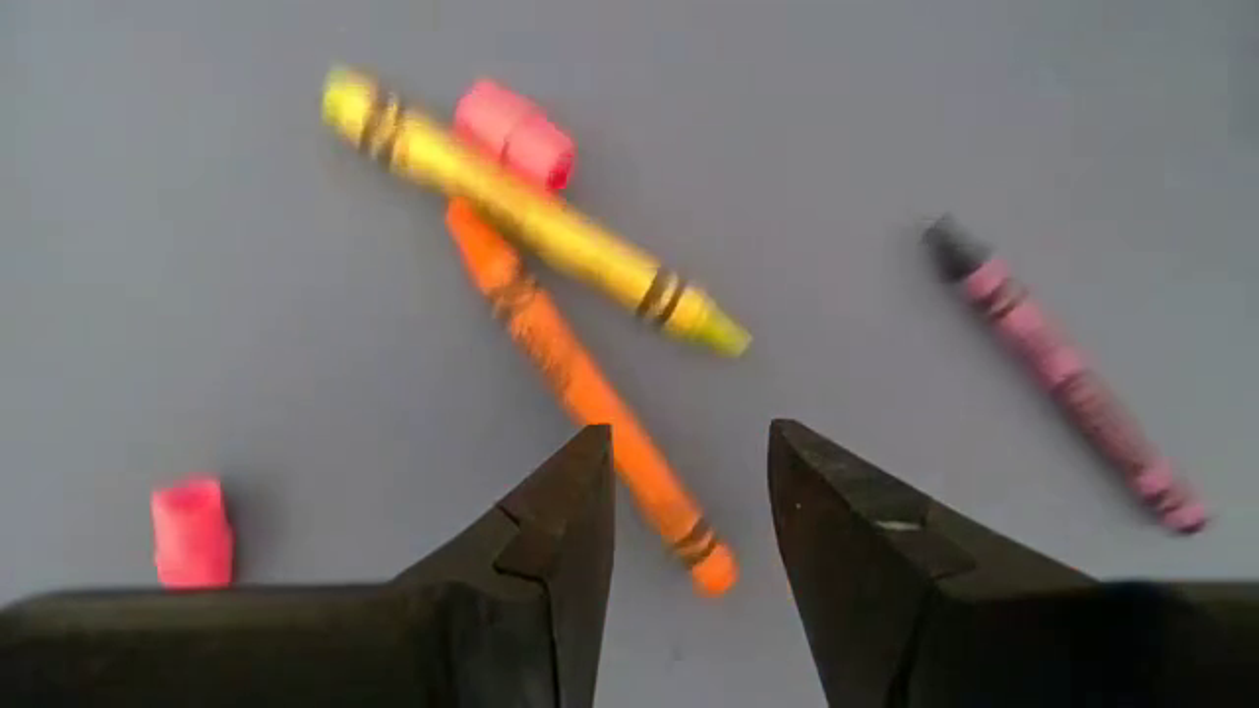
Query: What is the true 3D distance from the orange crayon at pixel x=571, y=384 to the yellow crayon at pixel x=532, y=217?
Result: 3.4cm.
